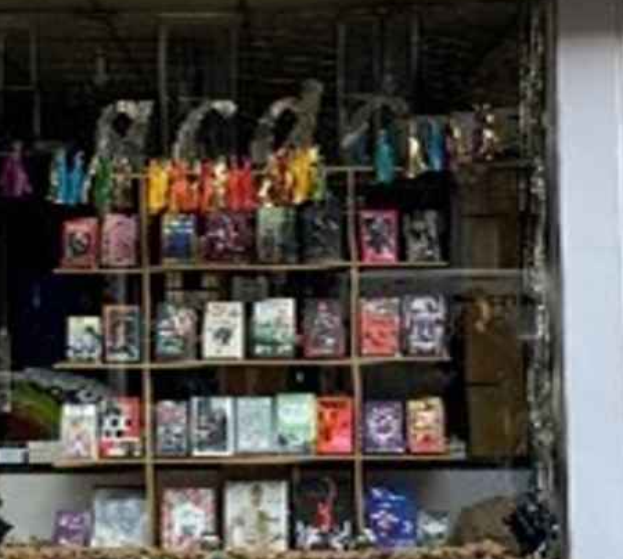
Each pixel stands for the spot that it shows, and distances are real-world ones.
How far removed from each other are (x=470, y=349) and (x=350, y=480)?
0.69 metres

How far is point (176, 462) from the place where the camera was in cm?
813

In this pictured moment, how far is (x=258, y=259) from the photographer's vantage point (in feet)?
26.8

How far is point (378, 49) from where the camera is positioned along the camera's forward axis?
8082 mm

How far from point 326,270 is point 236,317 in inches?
15.8

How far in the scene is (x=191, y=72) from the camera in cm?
808

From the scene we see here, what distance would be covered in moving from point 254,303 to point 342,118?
809 millimetres

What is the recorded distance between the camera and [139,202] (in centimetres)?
813

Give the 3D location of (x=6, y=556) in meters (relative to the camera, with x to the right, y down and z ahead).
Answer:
(-1.16, 1.05, 7.91)

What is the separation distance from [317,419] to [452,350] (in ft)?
1.94

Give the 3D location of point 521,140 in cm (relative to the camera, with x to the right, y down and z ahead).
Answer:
(81, -54, 801)

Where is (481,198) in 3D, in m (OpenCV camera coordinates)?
(0.66, -0.32, 8.11)

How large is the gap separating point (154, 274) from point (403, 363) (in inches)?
40.8

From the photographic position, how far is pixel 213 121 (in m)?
8.10

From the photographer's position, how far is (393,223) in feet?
26.7

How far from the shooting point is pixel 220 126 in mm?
8103

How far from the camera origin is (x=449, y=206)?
8135 millimetres

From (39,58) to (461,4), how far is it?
5.45ft
